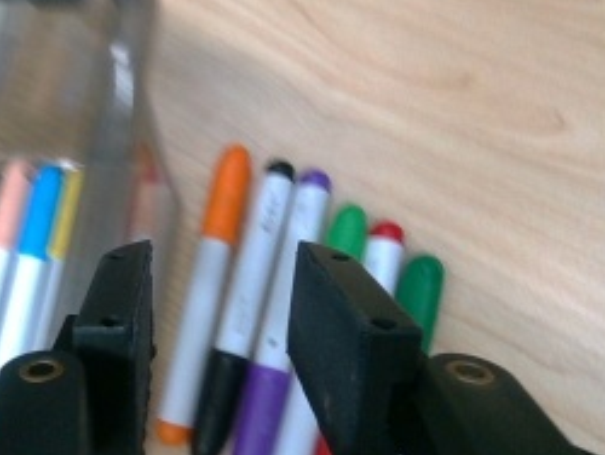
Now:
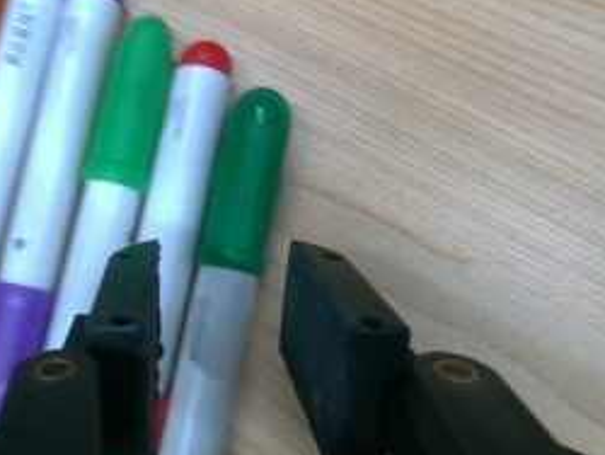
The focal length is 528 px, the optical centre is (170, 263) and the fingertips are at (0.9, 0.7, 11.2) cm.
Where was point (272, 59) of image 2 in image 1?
[429, 231]
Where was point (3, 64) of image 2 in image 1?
[259, 229]
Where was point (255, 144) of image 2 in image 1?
[423, 291]
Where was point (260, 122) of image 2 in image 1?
[425, 276]
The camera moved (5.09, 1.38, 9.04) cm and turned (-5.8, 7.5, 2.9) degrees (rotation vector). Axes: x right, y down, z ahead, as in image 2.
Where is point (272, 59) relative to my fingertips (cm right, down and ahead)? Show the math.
Same point in image 1: (429, 231)
Lens distortion: small
Without the rotation = (429, 231) rotated by (5.8, -7.5, -2.9) degrees = (347, 169)
Shift in y = 169 - 59 = 110 px
Pixels from centre = 169 - 263 = -94 px
Depth = (focal length * move down - pixels from centre * move ahead) / shift = (528 * 1.38 - (-94) * 9.04) / 110 = (728.64 - (-849.76)) / 110 = 1578.4 / 110 = 14.3 cm
Right of the camera = (x - centre x) * depth / focal length = (272 - 170) * 14.3 / 528 = 2.8 cm
Down from the camera = (y - centre y) * depth / focal length = (59 - 263) * 14.3 / 528 = -5.5 cm
Offset = (right, down, depth) - fingertips = (2.8, -5.5, 14.3) - (0.9, 0.7, 11.2) = (1.9, -6.2, 3.1) cm
Would closing now pinch that exact spot? no
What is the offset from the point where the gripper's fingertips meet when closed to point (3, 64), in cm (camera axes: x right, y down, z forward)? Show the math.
Same point in image 1: (259, 229)
Lens distortion: small
Without the rotation = (259, 229) rotated by (5.8, -7.5, -2.9) degrees = (186, 173)
Shift in x = 186 - 3 = 183 px
Pixels from centre = 186 - 170 = 16 px
Depth = (focal length * move right - pixels from centre * move ahead) / shift = (528 * 5.09 - 16 * 9.04) / 183 = (2687.52 - 144.64) / 183 = 2542.88 / 183 = 13.9 cm
Right of the camera = (x - centre x) * depth / focal length = (3 - 170) * 13.9 / 528 = -4.4 cm
Down from the camera = (y - centre y) * depth / focal length = (64 - 263) * 13.9 / 528 = -5.2 cm
Offset = (right, down, depth) - fingertips = (-4.4, -5.2, 13.9) - (0.9, 0.7, 11.2) = (-5.3, -5.9, 2.7) cm
Would closing now pinch that exact spot? no
